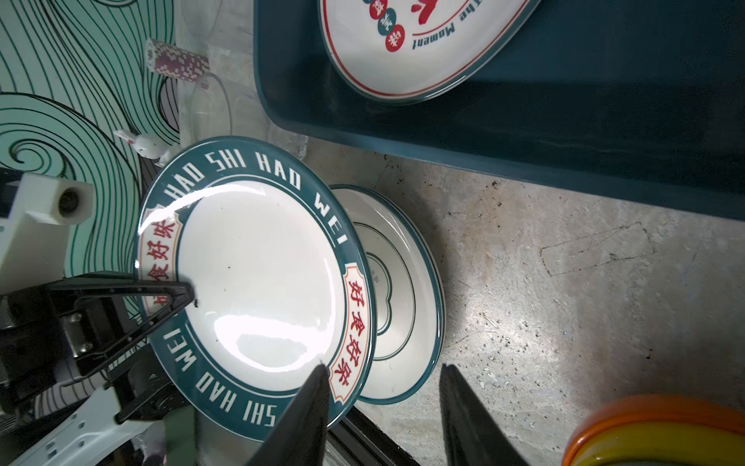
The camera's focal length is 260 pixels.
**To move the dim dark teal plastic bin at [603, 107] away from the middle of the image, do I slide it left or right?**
right

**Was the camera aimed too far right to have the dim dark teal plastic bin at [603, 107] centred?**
no

